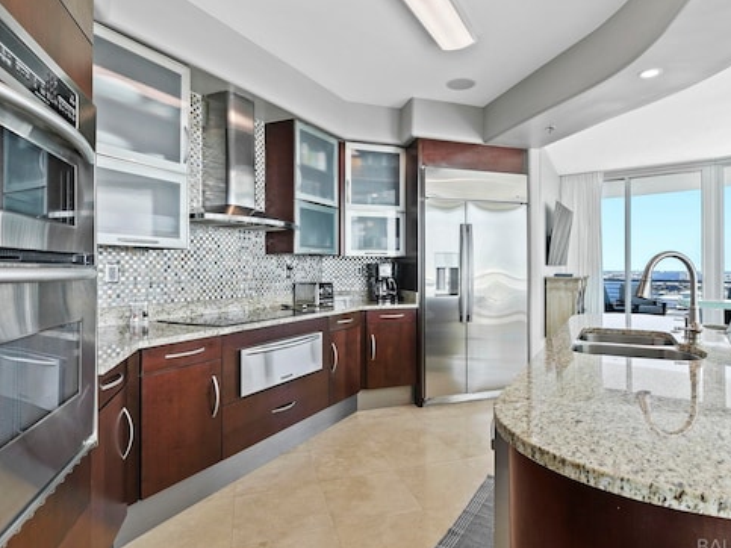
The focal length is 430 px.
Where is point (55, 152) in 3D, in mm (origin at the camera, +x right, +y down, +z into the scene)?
(-686, -272, 1012)

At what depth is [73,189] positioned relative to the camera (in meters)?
1.13

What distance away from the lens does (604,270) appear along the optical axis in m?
6.39

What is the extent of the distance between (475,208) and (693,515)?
345 centimetres

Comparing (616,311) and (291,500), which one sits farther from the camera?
(616,311)

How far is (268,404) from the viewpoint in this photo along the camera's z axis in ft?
8.86

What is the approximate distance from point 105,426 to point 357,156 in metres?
2.91

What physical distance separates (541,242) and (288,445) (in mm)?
2935

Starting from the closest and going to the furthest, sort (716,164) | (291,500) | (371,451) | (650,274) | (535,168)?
(650,274)
(291,500)
(371,451)
(535,168)
(716,164)

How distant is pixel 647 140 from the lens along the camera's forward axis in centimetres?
469

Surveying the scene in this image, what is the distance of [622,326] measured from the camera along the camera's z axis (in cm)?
194

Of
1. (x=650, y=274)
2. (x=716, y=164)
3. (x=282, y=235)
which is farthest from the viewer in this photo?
(x=716, y=164)

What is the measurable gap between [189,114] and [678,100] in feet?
13.1

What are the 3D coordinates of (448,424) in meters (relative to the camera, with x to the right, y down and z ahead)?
(0.66, 1.18, 3.32)

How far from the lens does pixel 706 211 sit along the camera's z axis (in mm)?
5612

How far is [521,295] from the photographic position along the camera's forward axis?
13.1ft

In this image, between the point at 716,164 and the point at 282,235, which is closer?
the point at 282,235

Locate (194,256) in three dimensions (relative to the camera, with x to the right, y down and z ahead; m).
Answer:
(-1.12, -0.12, 2.95)

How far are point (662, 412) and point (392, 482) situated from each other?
1.88 meters

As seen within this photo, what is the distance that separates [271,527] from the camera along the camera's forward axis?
6.80 ft

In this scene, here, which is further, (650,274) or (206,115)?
(206,115)

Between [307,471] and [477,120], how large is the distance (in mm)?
3215

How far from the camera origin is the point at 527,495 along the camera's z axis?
0.81m
